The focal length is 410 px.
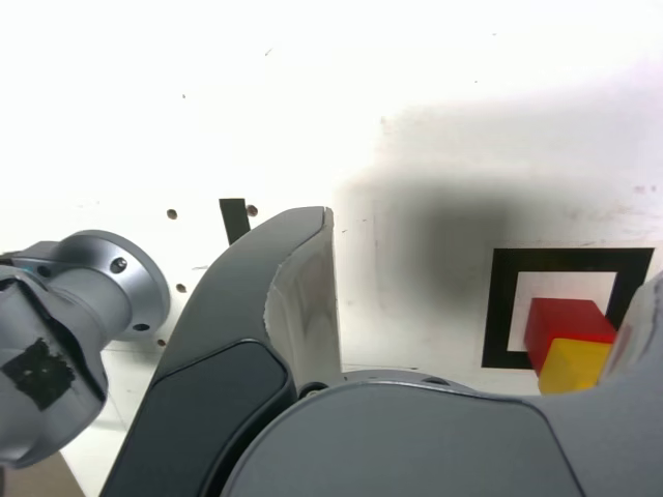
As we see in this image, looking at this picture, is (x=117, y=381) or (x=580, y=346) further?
(x=117, y=381)

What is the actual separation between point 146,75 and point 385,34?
0.15m

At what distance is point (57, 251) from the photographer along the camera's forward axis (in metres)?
0.32

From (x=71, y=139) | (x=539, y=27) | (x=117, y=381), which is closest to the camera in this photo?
(x=539, y=27)

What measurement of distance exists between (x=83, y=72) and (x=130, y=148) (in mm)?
54

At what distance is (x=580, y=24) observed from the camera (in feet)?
0.69

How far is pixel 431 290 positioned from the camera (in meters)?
0.30

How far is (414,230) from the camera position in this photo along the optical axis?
278 mm

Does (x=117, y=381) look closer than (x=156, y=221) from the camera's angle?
No

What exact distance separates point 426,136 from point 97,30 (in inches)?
8.52

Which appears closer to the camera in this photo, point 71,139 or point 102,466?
point 71,139

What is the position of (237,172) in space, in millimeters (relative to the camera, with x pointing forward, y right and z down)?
(280, -63, -53)

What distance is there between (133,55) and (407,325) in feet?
0.88

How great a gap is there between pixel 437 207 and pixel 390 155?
47mm

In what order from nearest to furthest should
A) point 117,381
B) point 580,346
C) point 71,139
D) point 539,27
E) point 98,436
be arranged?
1. point 539,27
2. point 580,346
3. point 71,139
4. point 117,381
5. point 98,436

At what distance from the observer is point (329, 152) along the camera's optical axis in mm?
263

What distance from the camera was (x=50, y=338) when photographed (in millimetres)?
251

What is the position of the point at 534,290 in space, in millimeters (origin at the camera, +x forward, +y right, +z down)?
(283, 145, 29)

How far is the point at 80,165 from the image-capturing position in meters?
0.30

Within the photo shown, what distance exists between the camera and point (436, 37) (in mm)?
223

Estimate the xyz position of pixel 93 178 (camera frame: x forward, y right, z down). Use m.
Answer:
(0.302, -0.177, -0.053)

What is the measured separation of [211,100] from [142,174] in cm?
8.0

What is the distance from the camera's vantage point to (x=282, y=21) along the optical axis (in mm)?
233
